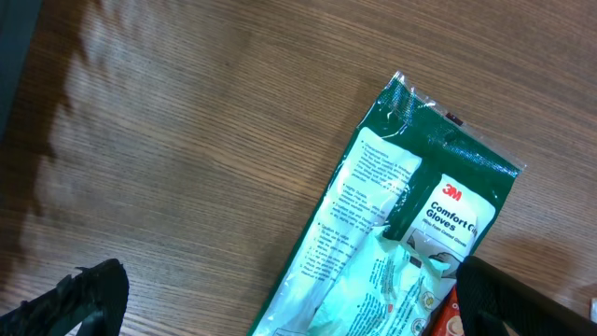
(1) between the point at (133, 121) and the point at (574, 67) which is further from camera
Use a full sentence.
Solution: Between the point at (574, 67) and the point at (133, 121), the one that lies farther from the camera is the point at (574, 67).
(2) What is the depth value of the point at (317, 147) (meters)? Use a full sentence.
Solution: From the viewpoint of this photo, the point at (317, 147) is 0.232 m away.
(3) How far away does the point at (309, 240) sit from the point where this was shot (meters)? Use a full sentence.
Solution: The point at (309, 240) lies at roughly 0.218 m from the camera.
(4) Let me check the distance from the point at (574, 67) to the point at (317, 273). In meters, please. Use a full sentence.
Solution: As the crow flies, the point at (574, 67) to the point at (317, 273) is 0.280 m.
(5) The point at (308, 24) — depth (meters)? Use a full sentence.
Solution: The distance from the camera to the point at (308, 24) comes out to 0.228 m.
(6) Using depth, how far is the point at (317, 147) from the point at (309, 240) (meters)? Use a full sentence.
Solution: From the point at (317, 147) to the point at (309, 240) it is 0.069 m.
